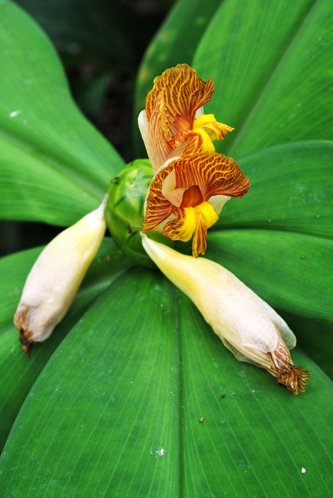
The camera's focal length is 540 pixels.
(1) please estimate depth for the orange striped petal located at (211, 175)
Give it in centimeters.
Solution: Somewhere near 17.5 centimeters.
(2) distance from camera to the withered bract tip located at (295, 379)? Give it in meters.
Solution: Roughly 0.180 meters.
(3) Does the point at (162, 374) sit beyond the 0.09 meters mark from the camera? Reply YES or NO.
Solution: YES.
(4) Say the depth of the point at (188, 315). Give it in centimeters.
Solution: The camera is 21.1 centimeters from the point at (188, 315).
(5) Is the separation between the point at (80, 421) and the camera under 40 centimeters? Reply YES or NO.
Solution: YES.
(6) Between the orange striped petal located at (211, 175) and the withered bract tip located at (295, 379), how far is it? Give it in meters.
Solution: My estimate is 0.073 meters.
